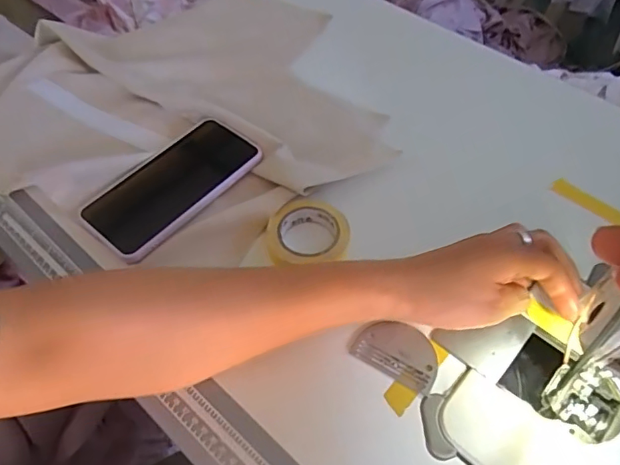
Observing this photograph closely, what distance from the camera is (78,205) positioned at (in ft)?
1.436

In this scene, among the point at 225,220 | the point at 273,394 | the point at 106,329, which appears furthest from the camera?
the point at 225,220

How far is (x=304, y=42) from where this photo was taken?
594mm

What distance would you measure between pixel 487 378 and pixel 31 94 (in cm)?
50.7

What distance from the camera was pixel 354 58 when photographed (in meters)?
0.616

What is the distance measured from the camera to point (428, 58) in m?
0.630

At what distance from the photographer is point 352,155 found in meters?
0.473

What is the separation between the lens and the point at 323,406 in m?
0.351

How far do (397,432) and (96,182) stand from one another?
0.321m

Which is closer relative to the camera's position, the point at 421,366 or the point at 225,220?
the point at 421,366

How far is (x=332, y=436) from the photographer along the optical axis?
34.0cm

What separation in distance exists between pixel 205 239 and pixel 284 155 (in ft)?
0.352

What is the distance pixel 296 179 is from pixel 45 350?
23.9 cm

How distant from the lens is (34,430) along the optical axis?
1.908 ft

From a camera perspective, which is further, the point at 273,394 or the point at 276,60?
the point at 276,60

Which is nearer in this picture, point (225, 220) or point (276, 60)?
point (225, 220)

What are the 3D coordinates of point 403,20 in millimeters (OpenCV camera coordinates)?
(120, -271, 641)

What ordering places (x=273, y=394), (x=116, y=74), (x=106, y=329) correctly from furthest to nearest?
1. (x=116, y=74)
2. (x=273, y=394)
3. (x=106, y=329)

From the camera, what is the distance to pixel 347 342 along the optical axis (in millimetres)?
373

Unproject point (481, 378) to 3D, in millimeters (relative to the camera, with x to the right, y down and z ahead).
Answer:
(124, 105, 358)

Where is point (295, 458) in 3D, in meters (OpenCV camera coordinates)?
(-0.010, 0.150, 0.331)

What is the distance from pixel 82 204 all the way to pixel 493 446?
378 millimetres

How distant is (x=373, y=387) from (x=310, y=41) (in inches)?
16.44
